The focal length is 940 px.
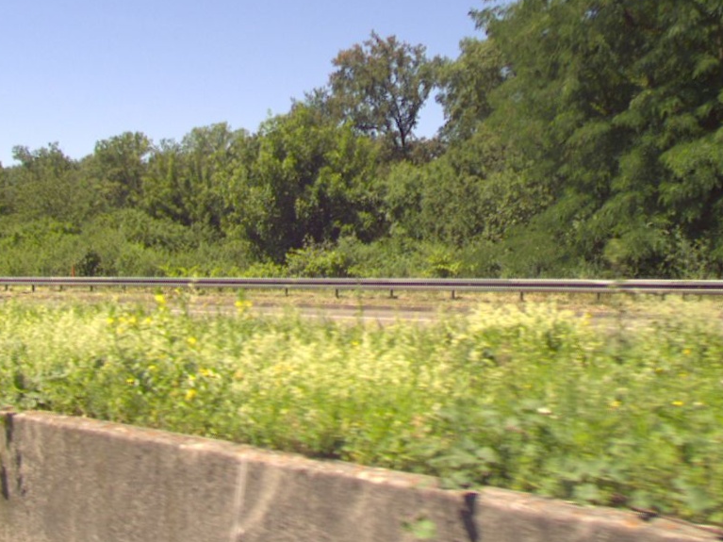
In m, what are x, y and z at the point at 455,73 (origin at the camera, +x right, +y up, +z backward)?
(7.07, 14.78, -72.88)

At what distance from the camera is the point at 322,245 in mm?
34098

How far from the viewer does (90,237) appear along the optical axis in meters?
46.2

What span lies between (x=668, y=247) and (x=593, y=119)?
3.95 meters

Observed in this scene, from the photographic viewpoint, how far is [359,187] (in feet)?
117

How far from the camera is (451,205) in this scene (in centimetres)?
3309

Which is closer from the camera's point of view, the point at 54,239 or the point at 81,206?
the point at 54,239

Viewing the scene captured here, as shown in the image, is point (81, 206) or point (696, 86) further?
point (81, 206)

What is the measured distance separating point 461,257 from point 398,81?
46.6 m

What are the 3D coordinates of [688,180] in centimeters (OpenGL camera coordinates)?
(802, 219, -2409)

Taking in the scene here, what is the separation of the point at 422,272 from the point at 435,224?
2.66 metres

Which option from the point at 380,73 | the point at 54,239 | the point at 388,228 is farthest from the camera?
the point at 380,73

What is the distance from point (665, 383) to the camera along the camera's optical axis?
3.78 meters

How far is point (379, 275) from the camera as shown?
3090cm

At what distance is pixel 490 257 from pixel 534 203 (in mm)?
4117

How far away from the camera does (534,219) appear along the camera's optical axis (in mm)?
26789

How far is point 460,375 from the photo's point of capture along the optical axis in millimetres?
3650

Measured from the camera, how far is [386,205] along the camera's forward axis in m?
34.6

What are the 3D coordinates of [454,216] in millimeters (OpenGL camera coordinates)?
(3124, 1828, -32442)

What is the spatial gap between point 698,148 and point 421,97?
5402 cm

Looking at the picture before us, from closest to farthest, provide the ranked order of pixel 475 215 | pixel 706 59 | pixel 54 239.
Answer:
pixel 706 59 → pixel 475 215 → pixel 54 239

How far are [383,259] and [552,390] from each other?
98.0ft
